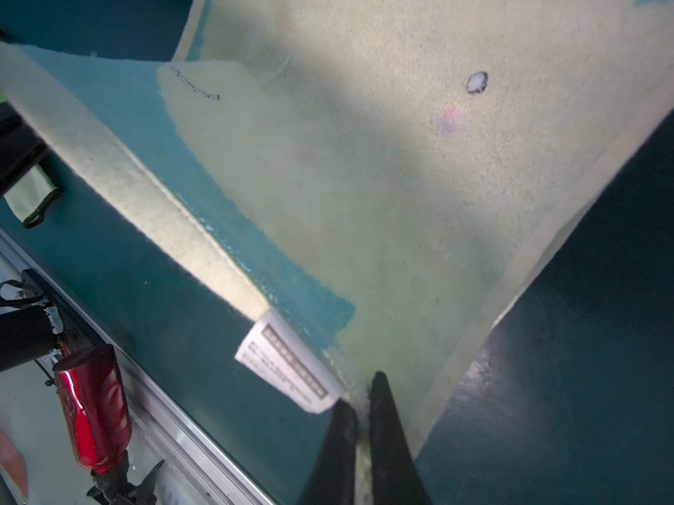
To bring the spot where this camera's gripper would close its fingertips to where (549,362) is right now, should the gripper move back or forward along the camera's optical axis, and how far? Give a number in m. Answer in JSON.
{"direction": "forward", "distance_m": 0.040}

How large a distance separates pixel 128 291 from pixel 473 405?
1.067 ft

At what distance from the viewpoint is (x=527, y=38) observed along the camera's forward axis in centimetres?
11.1

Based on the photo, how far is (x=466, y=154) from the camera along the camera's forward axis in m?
0.13

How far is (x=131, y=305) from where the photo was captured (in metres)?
0.30

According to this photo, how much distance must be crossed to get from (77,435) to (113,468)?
5.1cm

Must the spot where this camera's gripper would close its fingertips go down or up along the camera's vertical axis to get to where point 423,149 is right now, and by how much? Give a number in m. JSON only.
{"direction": "up", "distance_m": 0.094}

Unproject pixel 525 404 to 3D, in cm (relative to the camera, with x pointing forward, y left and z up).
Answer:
(14.5, -9.6, -7.2)

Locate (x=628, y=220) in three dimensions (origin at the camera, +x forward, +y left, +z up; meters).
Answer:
(0.113, -0.121, 0.013)

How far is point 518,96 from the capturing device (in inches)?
4.63

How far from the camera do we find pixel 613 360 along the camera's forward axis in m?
0.12

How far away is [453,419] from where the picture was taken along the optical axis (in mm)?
164

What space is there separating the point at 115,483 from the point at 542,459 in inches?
15.43

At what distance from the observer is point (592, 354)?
0.13 m

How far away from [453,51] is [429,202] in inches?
2.58

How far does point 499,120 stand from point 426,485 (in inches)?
7.89

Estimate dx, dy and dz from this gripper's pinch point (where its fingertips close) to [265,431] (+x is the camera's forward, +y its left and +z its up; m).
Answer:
(0.145, 0.060, -0.091)

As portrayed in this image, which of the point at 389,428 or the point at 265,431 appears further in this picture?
the point at 265,431

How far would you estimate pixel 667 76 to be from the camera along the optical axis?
0.319 feet

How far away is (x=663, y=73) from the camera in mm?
98

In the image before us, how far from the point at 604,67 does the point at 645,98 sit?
0.062 feet

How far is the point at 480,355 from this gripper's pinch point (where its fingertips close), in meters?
0.09

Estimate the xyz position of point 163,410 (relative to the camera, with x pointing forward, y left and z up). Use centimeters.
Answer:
(30.6, 17.8, -15.1)

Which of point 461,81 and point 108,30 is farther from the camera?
point 108,30

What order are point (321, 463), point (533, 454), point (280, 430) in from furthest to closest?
point (280, 430), point (533, 454), point (321, 463)

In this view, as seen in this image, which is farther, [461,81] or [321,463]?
[461,81]

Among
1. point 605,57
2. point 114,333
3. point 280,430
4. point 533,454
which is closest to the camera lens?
point 605,57
